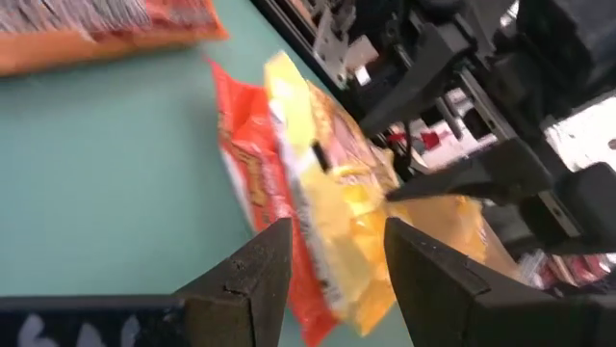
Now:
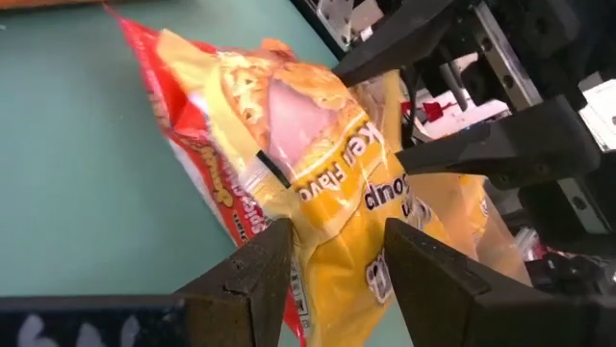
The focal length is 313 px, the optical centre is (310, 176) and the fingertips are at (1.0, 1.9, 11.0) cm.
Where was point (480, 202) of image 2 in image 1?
[479, 231]
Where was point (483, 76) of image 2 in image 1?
[476, 120]
